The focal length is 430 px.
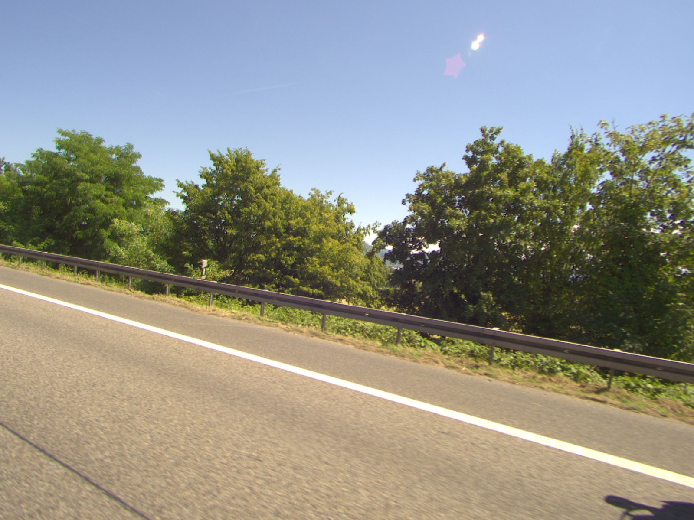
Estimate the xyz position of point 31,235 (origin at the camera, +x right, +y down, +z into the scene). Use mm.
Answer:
(-18880, -1437, 24990)

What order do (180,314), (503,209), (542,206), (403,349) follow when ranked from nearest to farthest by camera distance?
1. (403,349)
2. (180,314)
3. (542,206)
4. (503,209)

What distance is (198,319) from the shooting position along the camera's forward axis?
10201 mm

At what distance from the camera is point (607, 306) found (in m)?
12.4

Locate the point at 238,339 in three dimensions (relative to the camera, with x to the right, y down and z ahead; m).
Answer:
(-2.12, 1.49, 8.22)

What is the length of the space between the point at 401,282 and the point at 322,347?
6.14 metres

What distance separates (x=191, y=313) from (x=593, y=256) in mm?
12002

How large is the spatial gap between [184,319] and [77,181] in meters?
21.9

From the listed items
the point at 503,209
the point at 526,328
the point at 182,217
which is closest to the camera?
the point at 503,209

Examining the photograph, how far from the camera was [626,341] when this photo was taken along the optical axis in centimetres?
1129

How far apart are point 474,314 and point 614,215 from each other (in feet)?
15.6

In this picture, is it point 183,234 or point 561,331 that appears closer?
point 561,331

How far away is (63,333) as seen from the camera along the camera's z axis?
6.69 m

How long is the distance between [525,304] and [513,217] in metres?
3.05

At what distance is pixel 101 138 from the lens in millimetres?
26266

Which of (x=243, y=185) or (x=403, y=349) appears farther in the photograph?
(x=243, y=185)

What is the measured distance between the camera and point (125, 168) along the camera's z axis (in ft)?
91.5

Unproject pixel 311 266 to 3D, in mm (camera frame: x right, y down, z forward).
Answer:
(-1535, 265, 18057)

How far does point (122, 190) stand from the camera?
1076 inches

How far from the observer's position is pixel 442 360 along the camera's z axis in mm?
8778

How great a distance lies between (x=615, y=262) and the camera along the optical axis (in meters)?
12.6

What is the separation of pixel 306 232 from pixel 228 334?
11294 mm

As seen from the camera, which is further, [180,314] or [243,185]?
[243,185]
